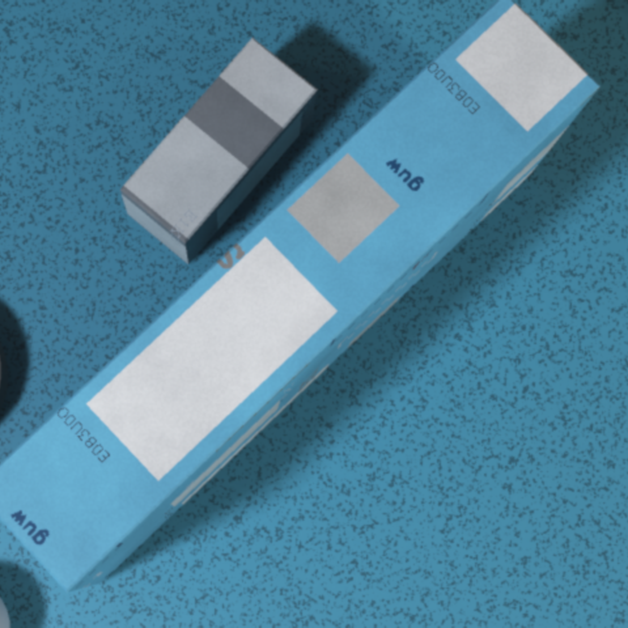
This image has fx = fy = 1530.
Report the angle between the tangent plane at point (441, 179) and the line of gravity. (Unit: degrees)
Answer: 90°
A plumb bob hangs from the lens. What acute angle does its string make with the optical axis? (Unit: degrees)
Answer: 9°
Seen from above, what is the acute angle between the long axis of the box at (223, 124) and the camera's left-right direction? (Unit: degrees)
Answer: 50°
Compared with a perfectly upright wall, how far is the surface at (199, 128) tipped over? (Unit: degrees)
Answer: 90°
